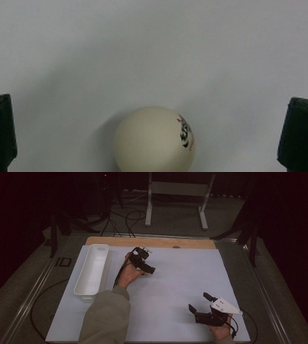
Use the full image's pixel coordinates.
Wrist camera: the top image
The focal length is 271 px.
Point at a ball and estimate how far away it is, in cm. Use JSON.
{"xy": [154, 146], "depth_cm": 11.8}
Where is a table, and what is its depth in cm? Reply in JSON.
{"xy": [231, 21], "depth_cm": 17.8}
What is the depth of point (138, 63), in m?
0.17
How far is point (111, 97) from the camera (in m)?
0.16
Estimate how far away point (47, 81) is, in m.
0.17
